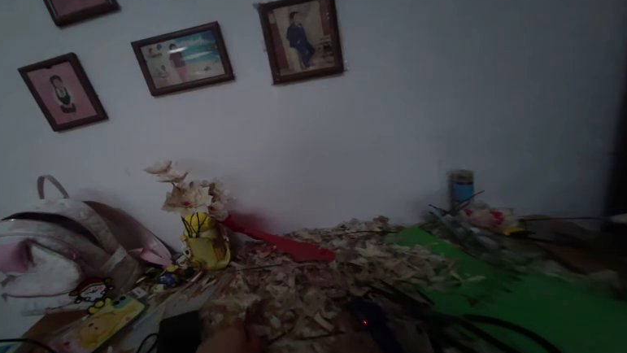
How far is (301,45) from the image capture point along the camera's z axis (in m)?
0.553

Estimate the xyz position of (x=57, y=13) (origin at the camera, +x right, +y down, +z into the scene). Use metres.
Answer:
(-0.544, -0.477, 0.410)

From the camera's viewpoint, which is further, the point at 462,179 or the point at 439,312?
the point at 462,179

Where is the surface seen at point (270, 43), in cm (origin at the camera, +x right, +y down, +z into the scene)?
(-9.2, -37.9, 53.4)

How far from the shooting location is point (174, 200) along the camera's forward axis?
0.366 m

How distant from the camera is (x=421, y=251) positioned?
616 millimetres

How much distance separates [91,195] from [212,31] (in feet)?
2.074

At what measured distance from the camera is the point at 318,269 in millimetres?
569

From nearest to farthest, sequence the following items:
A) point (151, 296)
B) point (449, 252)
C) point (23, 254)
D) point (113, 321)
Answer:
point (23, 254) < point (113, 321) < point (151, 296) < point (449, 252)

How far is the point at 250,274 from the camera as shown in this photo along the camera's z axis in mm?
559

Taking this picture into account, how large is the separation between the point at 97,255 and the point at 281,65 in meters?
0.675

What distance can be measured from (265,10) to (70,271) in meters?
0.774

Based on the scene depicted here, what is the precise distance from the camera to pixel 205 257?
558mm

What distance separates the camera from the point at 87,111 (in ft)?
1.589

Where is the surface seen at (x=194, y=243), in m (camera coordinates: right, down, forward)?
(-0.273, 0.211, 0.542)

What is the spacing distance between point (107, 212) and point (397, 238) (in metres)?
0.720

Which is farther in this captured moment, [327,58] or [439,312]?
[327,58]

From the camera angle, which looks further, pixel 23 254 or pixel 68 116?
pixel 68 116

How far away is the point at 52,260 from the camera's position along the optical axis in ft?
1.121

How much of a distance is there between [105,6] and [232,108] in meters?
0.399

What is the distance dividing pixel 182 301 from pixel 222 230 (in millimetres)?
216

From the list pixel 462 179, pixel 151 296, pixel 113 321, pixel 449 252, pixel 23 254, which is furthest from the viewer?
pixel 462 179

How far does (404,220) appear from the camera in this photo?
78.6cm
